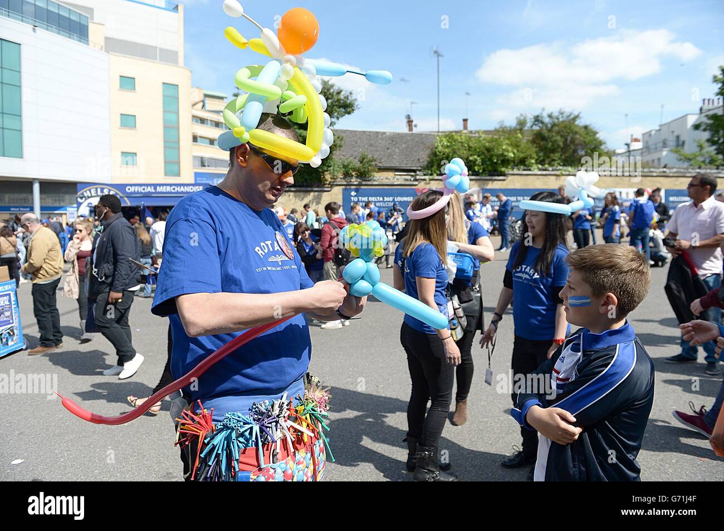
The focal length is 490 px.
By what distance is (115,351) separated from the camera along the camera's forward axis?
6727mm

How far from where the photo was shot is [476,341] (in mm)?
6715

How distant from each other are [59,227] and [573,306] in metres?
20.4

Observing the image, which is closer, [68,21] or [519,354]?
[519,354]

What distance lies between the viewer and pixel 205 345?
1.63 metres

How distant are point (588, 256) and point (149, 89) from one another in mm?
44952

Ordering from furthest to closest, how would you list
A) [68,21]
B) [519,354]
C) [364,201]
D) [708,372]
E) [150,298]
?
[68,21], [364,201], [150,298], [708,372], [519,354]

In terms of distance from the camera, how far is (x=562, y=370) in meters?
2.06

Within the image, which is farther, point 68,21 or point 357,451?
point 68,21

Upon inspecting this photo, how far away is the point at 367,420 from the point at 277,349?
283 centimetres

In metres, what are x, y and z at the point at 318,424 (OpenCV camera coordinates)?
(-0.16, 0.61, 1.86)

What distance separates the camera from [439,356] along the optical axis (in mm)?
3225

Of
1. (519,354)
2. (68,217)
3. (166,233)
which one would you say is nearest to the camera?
(166,233)

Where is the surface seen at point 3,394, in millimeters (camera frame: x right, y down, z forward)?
(-3752, 1347, 5113)

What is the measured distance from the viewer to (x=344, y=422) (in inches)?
167

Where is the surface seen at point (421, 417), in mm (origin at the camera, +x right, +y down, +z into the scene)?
(426, 1077, 3473)

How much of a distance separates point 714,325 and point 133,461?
3.80m

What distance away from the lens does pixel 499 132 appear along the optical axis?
37375 mm

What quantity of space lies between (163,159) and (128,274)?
3912 cm

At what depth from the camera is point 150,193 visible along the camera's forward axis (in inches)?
824

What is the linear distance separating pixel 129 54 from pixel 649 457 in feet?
169

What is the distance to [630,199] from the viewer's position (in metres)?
26.8

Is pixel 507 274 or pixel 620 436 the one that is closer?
pixel 620 436
